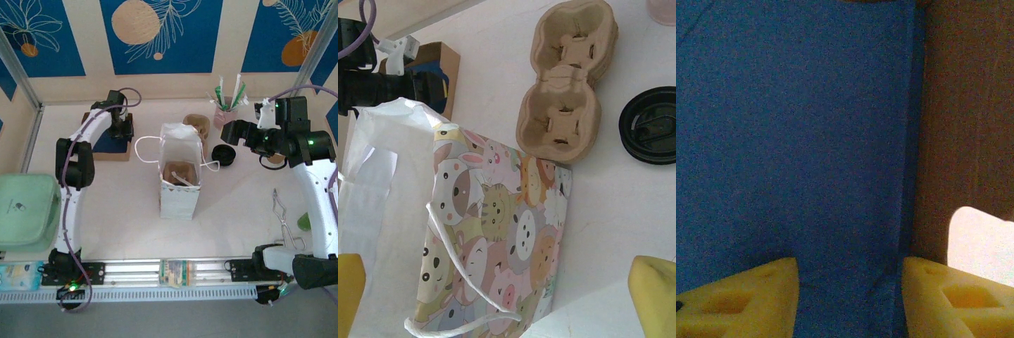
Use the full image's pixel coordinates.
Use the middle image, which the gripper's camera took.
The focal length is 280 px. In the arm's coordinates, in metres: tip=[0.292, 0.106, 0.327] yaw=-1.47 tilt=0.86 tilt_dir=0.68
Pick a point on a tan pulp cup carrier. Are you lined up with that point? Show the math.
Tan pulp cup carrier: pixel (565, 78)
Going straight down, the gripper lands at: (629, 241)
Offset right in the picture ≈ -0.047 m
Offset up in the picture ≈ 0.206 m
Picture right, in the arm's axes = (cos(yaw), sin(yaw)) = (cos(-1.47), sin(-1.47)) = (0.101, -0.995)
Picture up, in the arm's axes = (-sin(yaw), cos(yaw)) = (0.995, 0.101)
Move = offset right × picture right + offset up × picture up = -0.047 × (0.101, -0.995) + 0.206 × (0.995, 0.101) = (0.200, 0.068) m
Goal = tip + move = (0.292, 0.106) + (0.200, 0.068) = (0.492, 0.174) m
Distance to move = √(0.200² + 0.068²) = 0.211 m
Lined up (within 0.02 m)? 0.211 ≥ 0.02, so no
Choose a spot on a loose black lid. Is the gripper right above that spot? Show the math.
Loose black lid: pixel (663, 126)
Going straight down, the gripper lands at: (629, 241)
Offset right in the picture ≈ 0.054 m
Offset up in the picture ≈ 0.135 m
Picture right, in the arm's axes = (cos(yaw), sin(yaw)) = (cos(-1.47), sin(-1.47)) = (0.101, -0.995)
Picture up, in the arm's axes = (-sin(yaw), cos(yaw)) = (0.995, 0.101)
Move = offset right × picture right + offset up × picture up = 0.054 × (0.101, -0.995) + 0.135 × (0.995, 0.101) = (0.140, -0.040) m
Goal = tip + move = (0.292, 0.106) + (0.140, -0.040) = (0.432, 0.066) m
Distance to move = √(0.140² + (-0.040)²) = 0.146 m
Lined up (within 0.02 m)? 0.146 ≥ 0.02, so no
